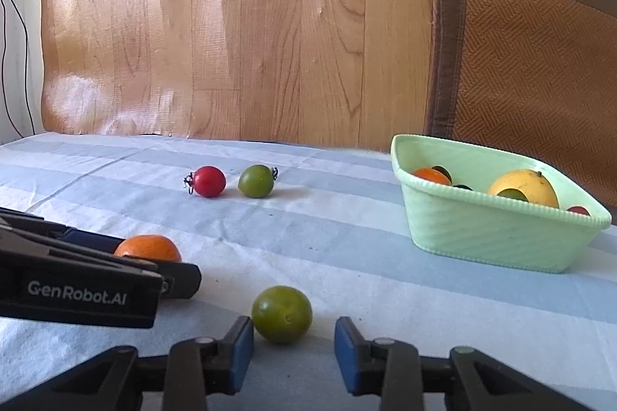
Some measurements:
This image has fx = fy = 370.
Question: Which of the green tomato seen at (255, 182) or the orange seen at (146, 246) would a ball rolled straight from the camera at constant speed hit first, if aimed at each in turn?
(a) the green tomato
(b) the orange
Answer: (b) the orange

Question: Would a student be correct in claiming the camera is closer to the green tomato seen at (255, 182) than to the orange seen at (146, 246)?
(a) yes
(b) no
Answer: (b) no

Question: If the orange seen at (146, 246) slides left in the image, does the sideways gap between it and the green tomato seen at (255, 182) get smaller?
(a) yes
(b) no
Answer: (b) no

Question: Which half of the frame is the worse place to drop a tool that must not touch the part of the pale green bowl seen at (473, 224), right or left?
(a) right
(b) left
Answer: (a) right

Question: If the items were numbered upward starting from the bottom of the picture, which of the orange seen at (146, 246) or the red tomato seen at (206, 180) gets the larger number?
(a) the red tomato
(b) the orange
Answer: (a) the red tomato

